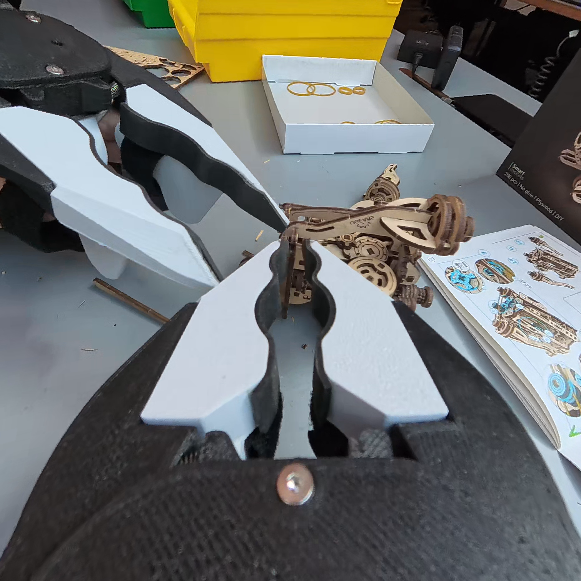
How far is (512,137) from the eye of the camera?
1.281ft

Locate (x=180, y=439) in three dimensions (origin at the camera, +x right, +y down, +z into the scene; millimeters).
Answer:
(-21, 29, 63)

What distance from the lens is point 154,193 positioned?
0.602 ft

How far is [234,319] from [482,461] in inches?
2.55

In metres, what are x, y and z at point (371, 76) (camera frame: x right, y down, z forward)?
(0.122, -0.319, 0.434)

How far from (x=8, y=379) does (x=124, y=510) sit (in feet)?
0.591

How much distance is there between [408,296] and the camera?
162 mm

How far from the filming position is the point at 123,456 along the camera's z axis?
6.1 centimetres

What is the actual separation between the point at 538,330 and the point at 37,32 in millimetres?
322

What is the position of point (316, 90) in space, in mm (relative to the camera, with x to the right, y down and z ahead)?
(37, -282, 416)

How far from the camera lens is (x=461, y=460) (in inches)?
2.29

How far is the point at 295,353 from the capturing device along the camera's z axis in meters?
0.199

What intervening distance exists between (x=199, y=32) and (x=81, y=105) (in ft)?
0.988

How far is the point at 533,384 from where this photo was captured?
18.2 centimetres

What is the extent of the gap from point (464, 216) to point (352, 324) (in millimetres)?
84

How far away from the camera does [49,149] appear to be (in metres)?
0.110

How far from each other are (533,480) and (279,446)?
0.133 metres

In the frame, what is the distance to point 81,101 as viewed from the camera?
14.1cm
